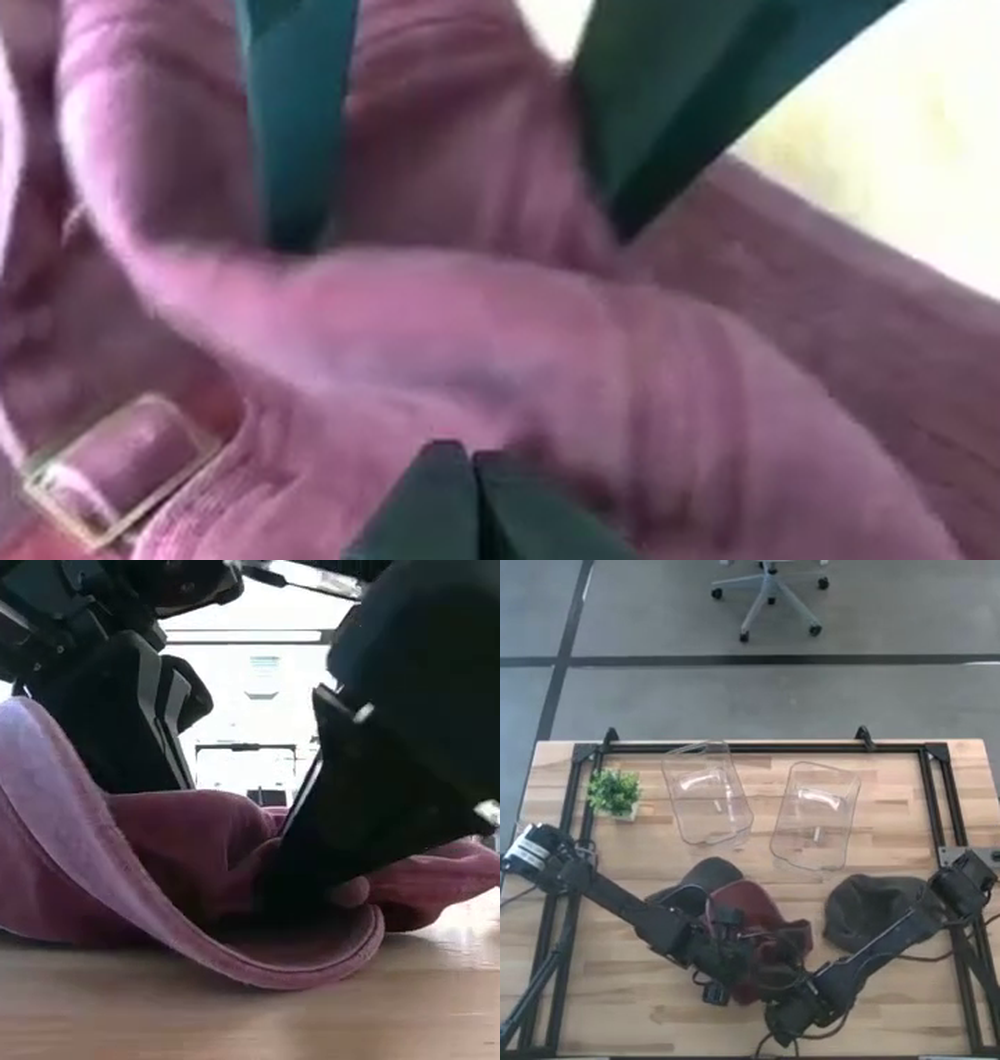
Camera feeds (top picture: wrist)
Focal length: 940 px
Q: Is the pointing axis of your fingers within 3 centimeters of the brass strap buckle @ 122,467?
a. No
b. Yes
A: a.
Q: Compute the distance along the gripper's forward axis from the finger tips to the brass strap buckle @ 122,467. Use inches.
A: 0.6 inches
